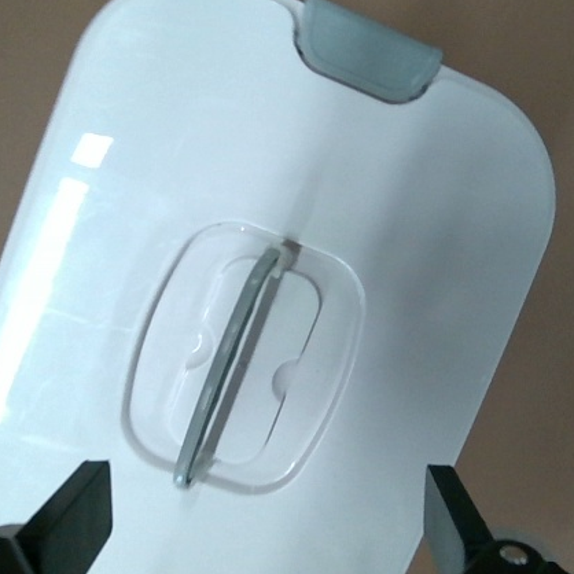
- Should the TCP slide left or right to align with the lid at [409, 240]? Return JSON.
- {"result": "right"}
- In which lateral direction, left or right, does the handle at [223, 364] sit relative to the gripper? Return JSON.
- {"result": "left"}
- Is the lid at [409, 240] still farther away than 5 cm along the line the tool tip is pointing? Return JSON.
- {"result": true}
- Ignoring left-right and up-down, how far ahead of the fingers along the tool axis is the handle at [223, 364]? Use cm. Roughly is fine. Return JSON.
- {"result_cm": 9}
